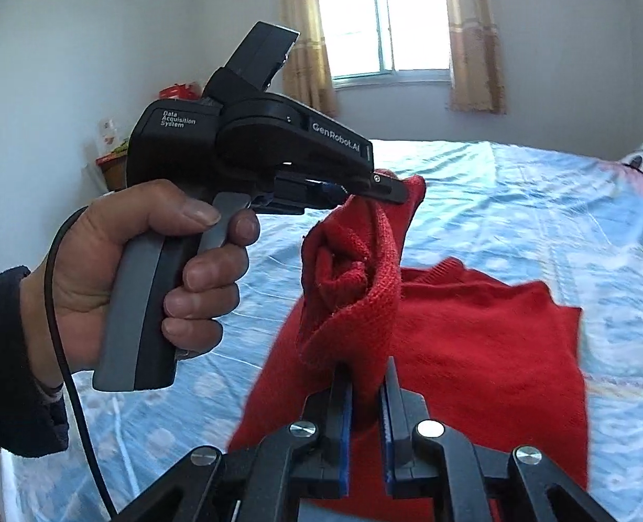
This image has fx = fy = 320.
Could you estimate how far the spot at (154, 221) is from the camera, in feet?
Roughly 0.4 feet from the viewpoint.
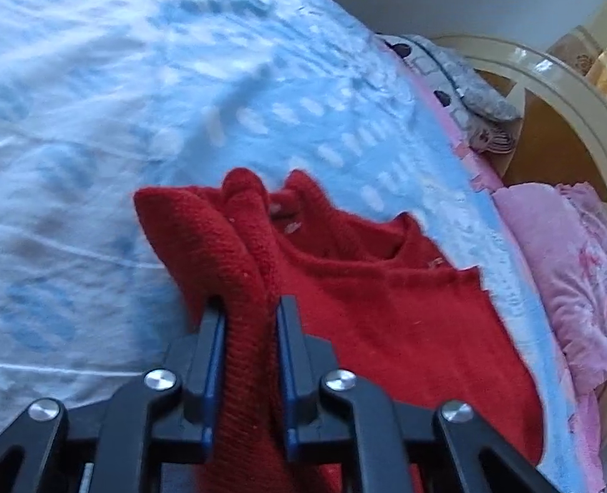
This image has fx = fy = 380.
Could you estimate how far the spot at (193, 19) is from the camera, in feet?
Roughly 1.0 feet from the viewpoint.
